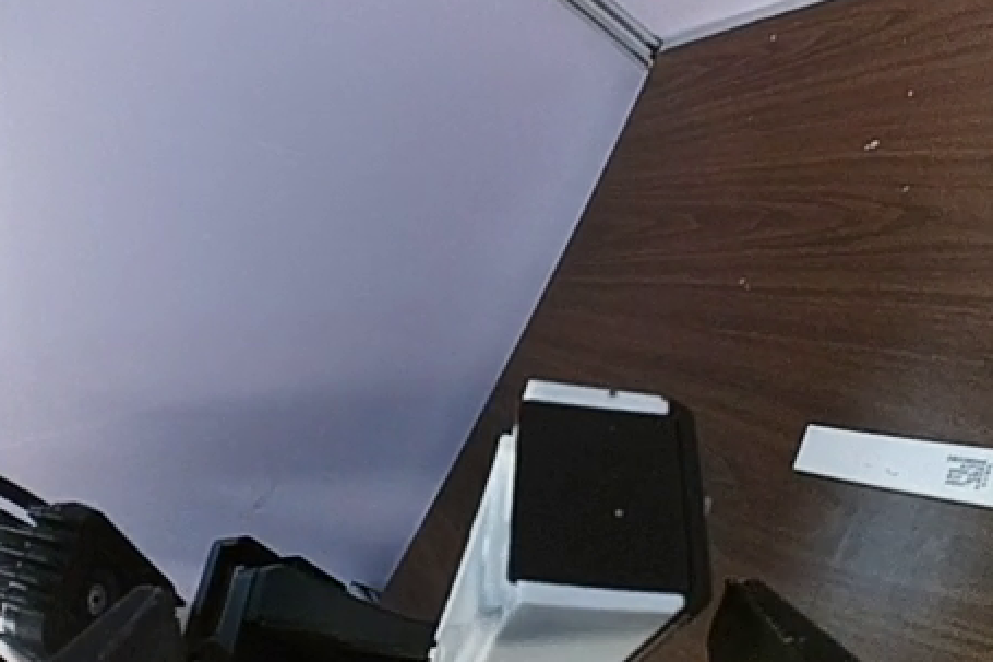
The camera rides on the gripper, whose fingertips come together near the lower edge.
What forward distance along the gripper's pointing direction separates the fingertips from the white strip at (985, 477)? 14.7 centimeters.
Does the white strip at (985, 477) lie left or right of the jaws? From what I can see, right.
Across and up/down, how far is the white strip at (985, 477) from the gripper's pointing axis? It's 26.5 centimeters right and 13.1 centimeters down in the gripper's frame.
